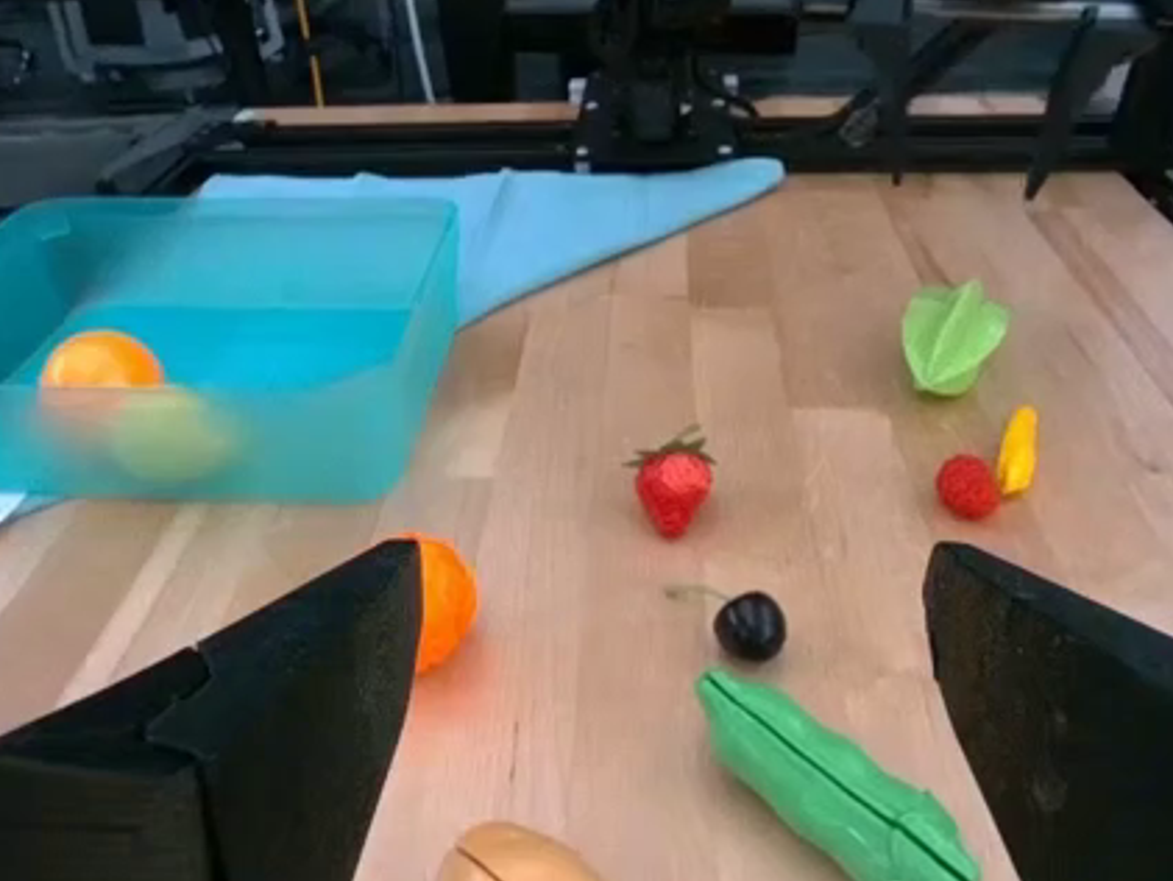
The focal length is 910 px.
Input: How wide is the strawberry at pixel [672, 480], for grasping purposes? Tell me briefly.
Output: Probably around 32 millimeters.
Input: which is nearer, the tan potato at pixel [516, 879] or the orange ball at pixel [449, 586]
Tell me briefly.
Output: I'd say the tan potato.
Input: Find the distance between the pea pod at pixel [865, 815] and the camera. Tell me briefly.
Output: About 249 millimeters.
